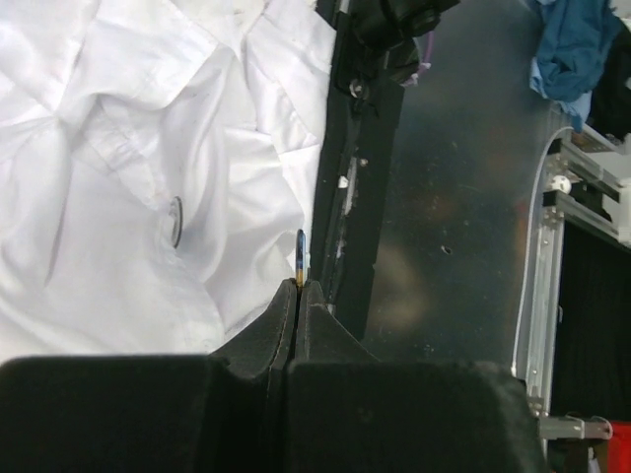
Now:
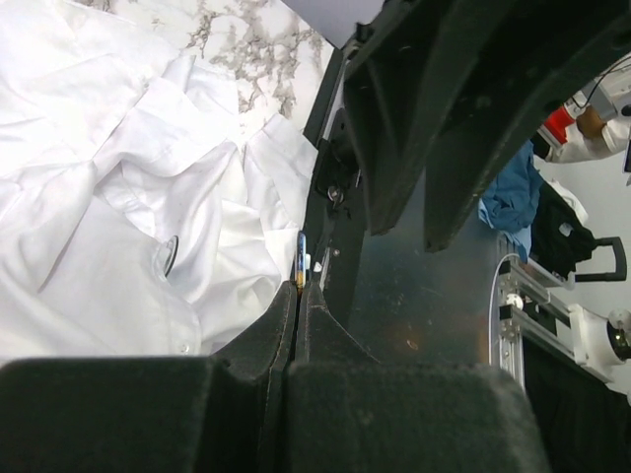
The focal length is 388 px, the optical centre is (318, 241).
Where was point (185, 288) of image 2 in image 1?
[200, 259]
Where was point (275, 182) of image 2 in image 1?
[286, 89]
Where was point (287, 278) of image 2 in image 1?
[310, 204]
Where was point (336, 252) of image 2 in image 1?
[363, 162]
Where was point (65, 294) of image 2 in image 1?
[73, 283]
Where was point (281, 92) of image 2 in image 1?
out of view
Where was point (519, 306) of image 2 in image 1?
[565, 191]
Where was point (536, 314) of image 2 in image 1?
[583, 194]
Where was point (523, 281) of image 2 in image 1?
[573, 160]
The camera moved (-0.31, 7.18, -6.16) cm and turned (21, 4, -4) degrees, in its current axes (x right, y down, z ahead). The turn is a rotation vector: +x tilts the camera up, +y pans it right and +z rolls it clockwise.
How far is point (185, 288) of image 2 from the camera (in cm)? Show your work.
In image 1: (200, 259)
Lens distortion: small
Corrected for the turn = (200, 259) rotated by (-21, -4, 4) degrees = (151, 403)
Parallax in y = 403 − 288 = 115 px
Pixels from centre = 403 − 241 = 162 px
Depth = (focal length × move down − pixels from centre × move ahead) ÷ parallax = (388 × 7.18 − 162 × (-6.16)) ÷ 115 = (2785.84 − (-997.92)) ÷ 115 = 3783.76 ÷ 115 = 32.9 cm
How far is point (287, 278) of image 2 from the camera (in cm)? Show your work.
In image 1: (310, 204)
Lens distortion: small
Corrected for the turn = (310, 204) rotated by (-21, -4, 4) degrees = (279, 348)
Parallax in y = 348 − 278 = 70 px
Pixels from centre = 348 − 241 = 107 px
Depth = (focal length × move down − pixels from centre × move ahead) ÷ parallax = (388 × 7.18 − 107 × (-6.16)) ÷ 70 = (2785.84 − (-659.12)) ÷ 70 = 3444.96 ÷ 70 = 49.2 cm
